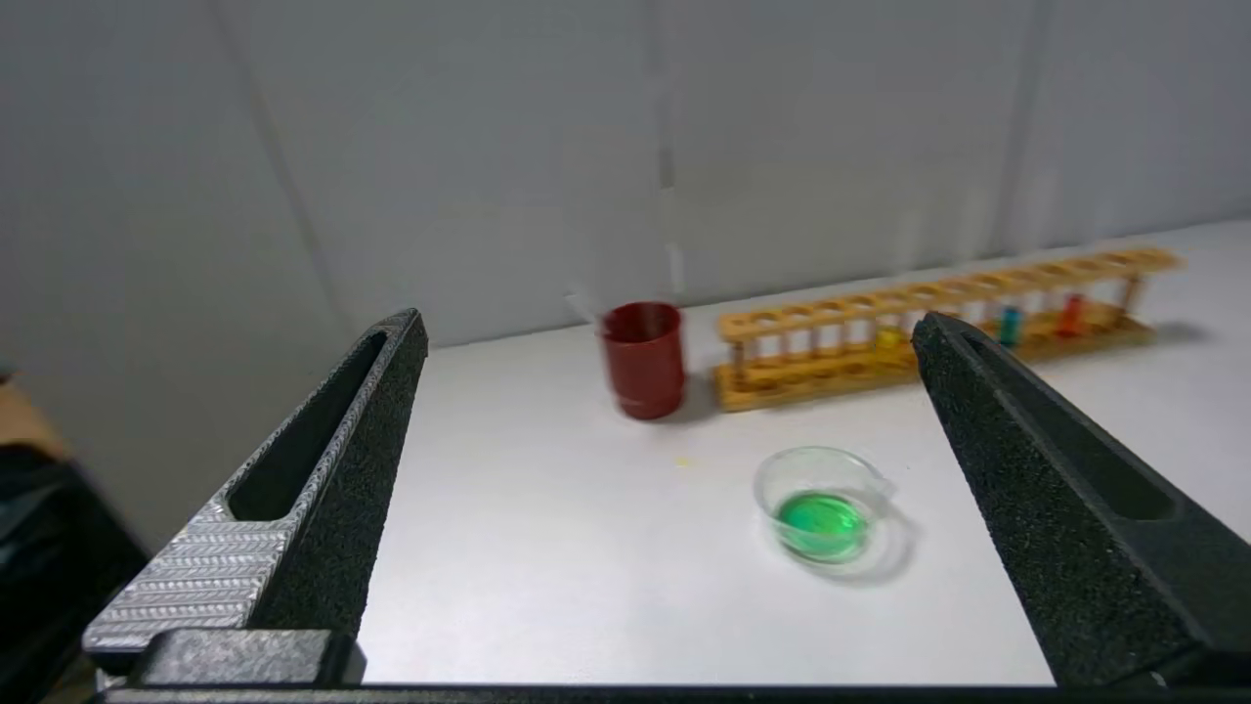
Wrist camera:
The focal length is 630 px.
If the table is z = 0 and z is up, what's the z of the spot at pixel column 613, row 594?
0.0 inches
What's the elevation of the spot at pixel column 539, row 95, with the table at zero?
10.1 inches
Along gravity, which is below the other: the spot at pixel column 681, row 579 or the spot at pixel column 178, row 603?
the spot at pixel column 681, row 579
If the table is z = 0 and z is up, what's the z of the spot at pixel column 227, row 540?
12.7 inches
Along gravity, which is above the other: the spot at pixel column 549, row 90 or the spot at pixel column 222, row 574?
the spot at pixel column 222, row 574
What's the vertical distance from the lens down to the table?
14.7 inches
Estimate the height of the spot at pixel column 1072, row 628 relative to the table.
11.5 inches
